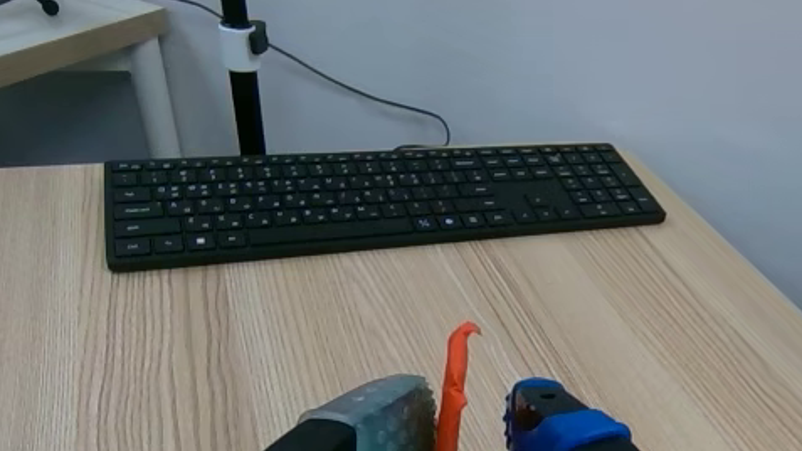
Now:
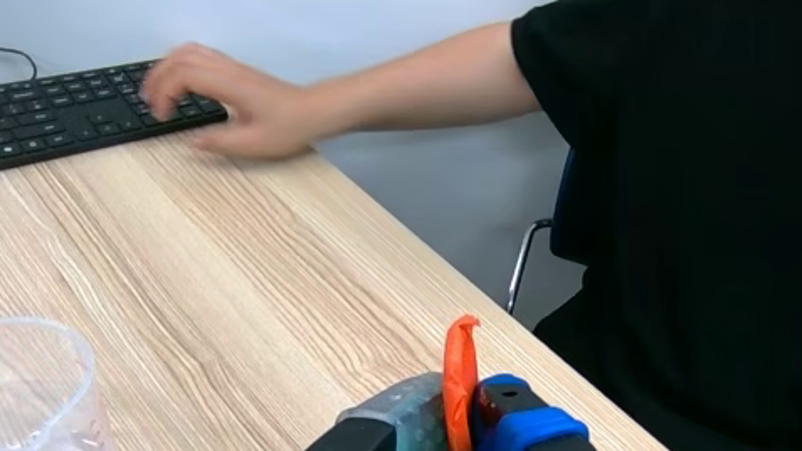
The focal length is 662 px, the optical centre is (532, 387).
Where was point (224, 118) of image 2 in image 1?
[660, 222]
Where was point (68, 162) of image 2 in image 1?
[502, 245]
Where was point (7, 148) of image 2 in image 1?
[448, 220]
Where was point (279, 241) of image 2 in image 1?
[754, 398]
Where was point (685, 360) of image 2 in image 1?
out of view
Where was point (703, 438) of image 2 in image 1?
out of view
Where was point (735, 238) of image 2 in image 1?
out of view
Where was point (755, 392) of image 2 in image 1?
out of view
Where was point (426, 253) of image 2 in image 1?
out of view
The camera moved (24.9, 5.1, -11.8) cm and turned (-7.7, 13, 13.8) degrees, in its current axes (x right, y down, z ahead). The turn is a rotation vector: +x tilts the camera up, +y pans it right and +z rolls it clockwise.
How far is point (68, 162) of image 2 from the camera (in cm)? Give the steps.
In image 1: (502, 245)
Lens distortion: too large to triangulate
Depth by eye ≈ 57.8 cm
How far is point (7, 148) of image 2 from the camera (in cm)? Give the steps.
In image 1: (448, 220)
Lens distortion: too large to triangulate
Depth by eye ≈ 55.8 cm
